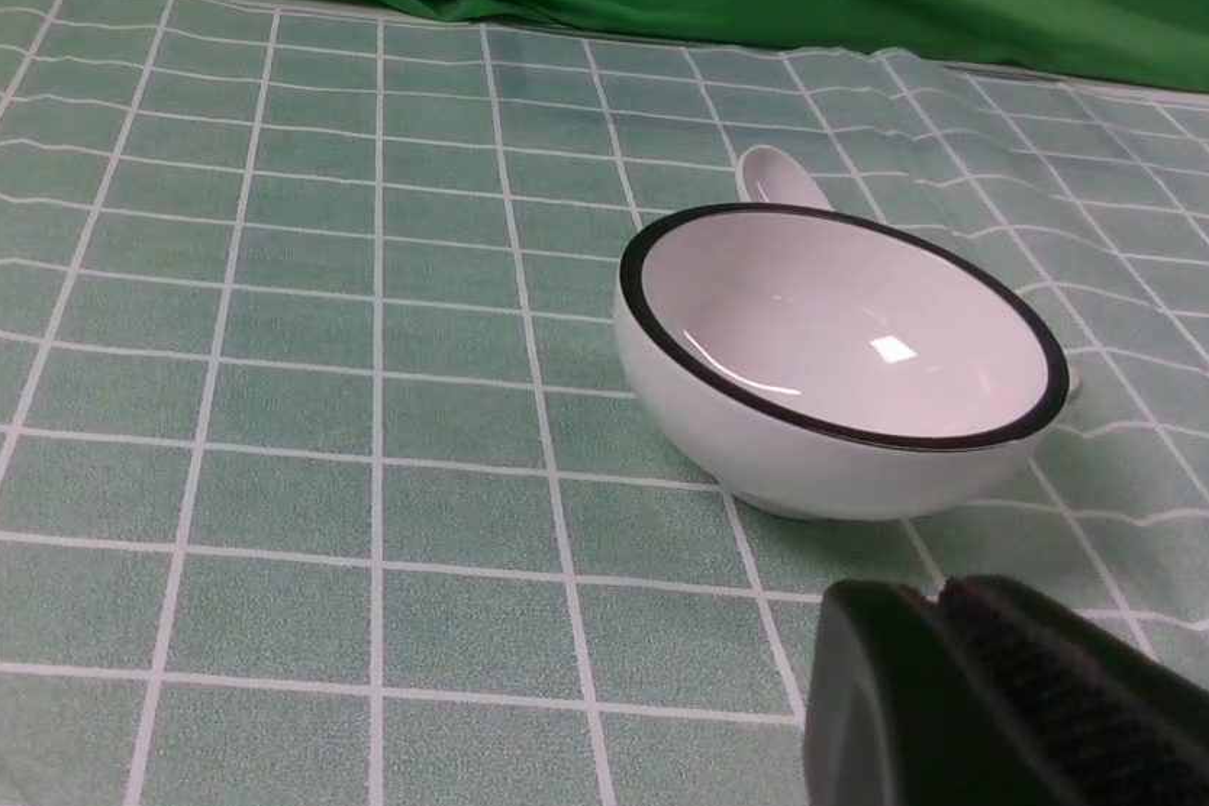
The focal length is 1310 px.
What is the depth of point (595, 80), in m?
0.574
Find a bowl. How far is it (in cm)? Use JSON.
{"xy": [845, 370], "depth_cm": 36.8}
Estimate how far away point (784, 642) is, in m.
0.315
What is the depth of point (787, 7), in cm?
62.4
